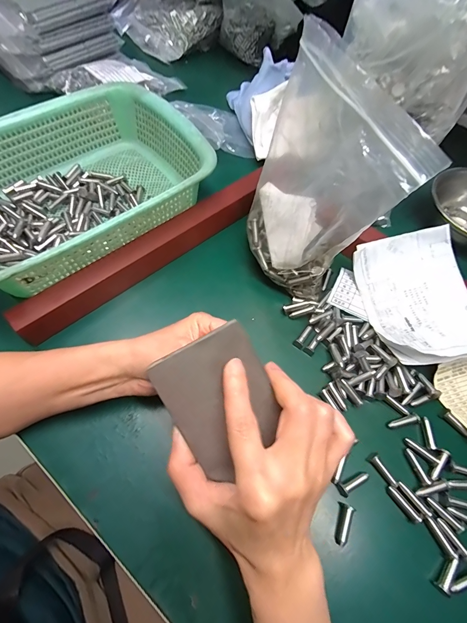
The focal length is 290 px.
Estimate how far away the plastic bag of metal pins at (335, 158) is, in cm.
27.7
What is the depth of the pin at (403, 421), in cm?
28.7
